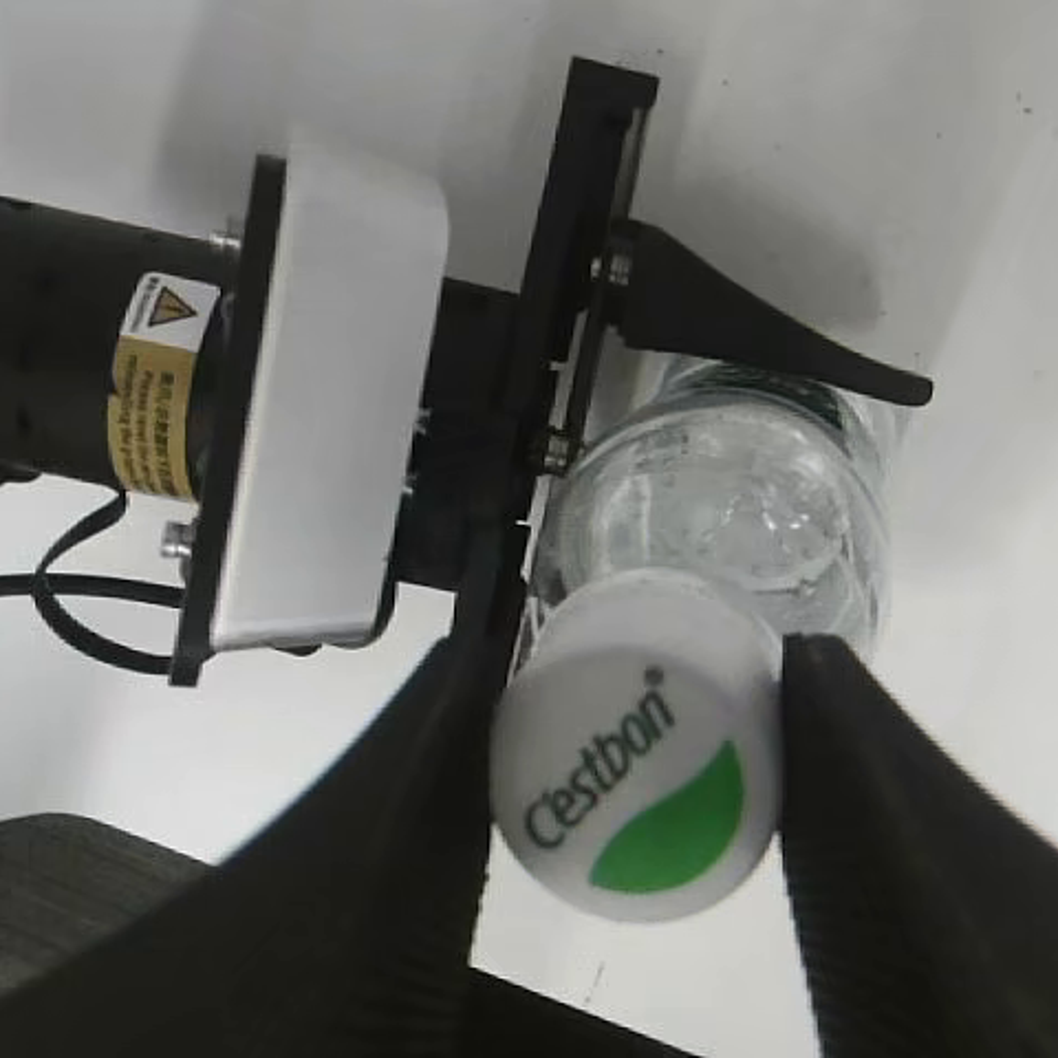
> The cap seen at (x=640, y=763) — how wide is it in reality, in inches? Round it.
1 in
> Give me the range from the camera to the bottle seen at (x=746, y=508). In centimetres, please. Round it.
16 cm
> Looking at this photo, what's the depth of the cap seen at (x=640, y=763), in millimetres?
105 mm
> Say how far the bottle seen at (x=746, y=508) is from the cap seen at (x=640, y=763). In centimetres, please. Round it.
6 cm
